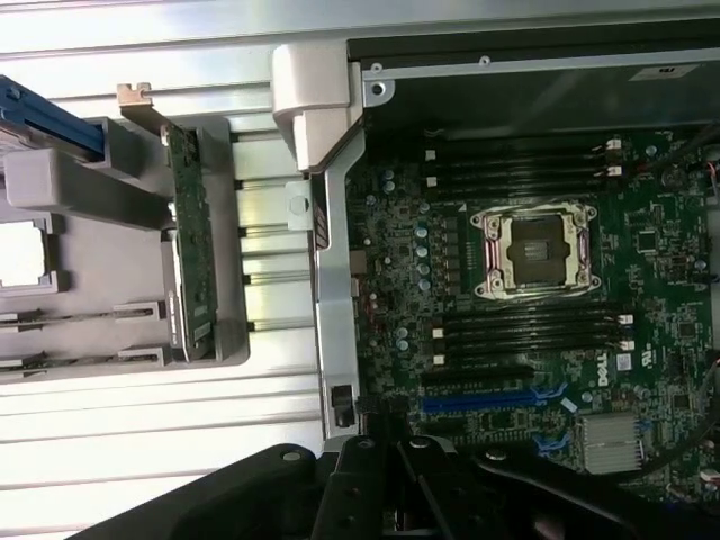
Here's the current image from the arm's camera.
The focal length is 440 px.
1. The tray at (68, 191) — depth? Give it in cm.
Looks like 23.4 centimeters.
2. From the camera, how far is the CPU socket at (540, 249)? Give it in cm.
35.1 centimeters, roughly.
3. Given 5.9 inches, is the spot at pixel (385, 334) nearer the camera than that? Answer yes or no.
No.
